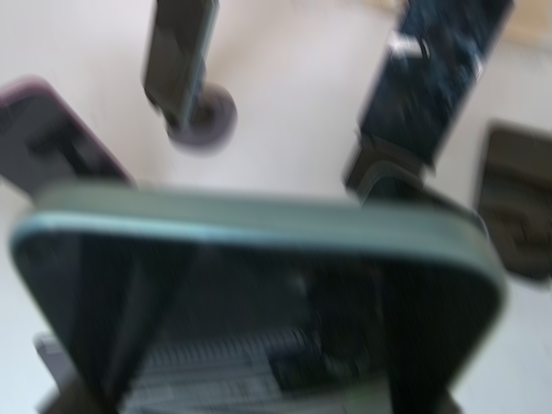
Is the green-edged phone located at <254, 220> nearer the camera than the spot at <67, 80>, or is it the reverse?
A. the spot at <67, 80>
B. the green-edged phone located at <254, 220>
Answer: B. the green-edged phone located at <254, 220>
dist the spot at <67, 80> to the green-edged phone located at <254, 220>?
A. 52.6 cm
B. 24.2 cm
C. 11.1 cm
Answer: A. 52.6 cm
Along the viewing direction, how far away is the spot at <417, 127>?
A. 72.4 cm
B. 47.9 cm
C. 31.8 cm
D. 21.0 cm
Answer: C. 31.8 cm
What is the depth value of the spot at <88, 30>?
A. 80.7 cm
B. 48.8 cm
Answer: B. 48.8 cm
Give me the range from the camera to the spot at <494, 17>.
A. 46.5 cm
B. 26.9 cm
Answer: B. 26.9 cm
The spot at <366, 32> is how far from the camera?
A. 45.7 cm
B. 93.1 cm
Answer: A. 45.7 cm
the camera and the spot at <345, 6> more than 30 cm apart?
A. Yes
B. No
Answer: A. Yes
